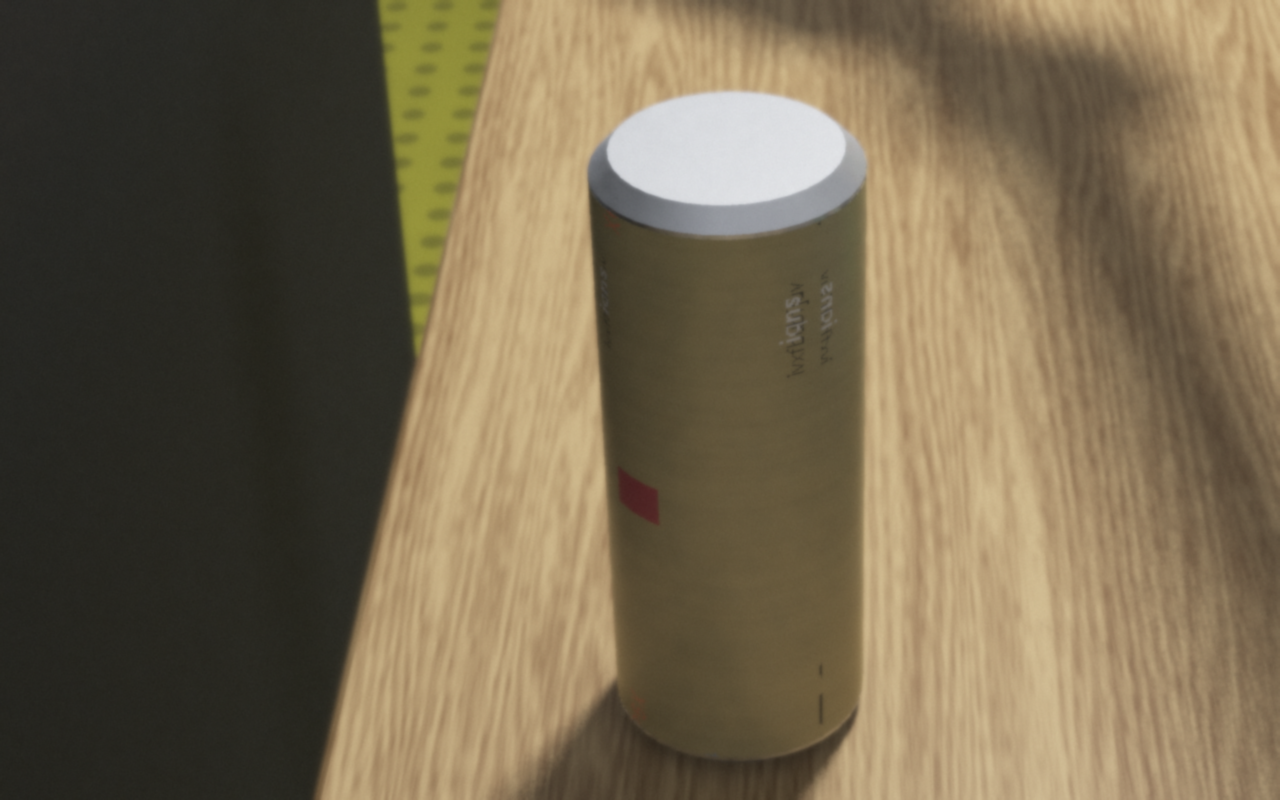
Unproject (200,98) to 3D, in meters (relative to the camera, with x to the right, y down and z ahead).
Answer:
(-0.162, -0.111, 0.959)

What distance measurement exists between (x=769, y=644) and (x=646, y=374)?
0.067 m

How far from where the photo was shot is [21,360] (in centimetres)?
74.3

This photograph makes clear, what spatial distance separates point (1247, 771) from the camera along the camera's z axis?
53.7 centimetres

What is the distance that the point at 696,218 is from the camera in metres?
0.472

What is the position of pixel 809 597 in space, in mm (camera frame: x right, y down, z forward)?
(34, 40, 521)

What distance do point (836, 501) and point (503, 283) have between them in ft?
0.719

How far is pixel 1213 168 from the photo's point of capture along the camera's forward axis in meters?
0.750

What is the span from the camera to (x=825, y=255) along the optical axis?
0.480 meters

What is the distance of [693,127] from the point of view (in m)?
0.497

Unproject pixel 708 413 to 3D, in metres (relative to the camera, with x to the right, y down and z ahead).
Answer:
(0.013, 0.003, 0.492)

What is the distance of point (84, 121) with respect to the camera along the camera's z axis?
0.808m

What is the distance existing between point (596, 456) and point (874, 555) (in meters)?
0.079

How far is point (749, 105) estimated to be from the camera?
0.504 meters

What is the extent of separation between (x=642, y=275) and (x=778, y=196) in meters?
0.030

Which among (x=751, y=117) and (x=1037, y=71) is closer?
(x=751, y=117)

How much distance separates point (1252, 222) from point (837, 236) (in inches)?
10.94

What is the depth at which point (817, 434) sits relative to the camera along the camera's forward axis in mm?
501

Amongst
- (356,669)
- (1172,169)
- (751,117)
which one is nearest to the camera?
(751,117)

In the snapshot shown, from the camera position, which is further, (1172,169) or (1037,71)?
(1037,71)

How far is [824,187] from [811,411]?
0.046 m

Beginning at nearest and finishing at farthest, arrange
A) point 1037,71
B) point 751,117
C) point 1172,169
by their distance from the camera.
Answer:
point 751,117 < point 1172,169 < point 1037,71

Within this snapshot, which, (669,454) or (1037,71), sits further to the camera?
(1037,71)
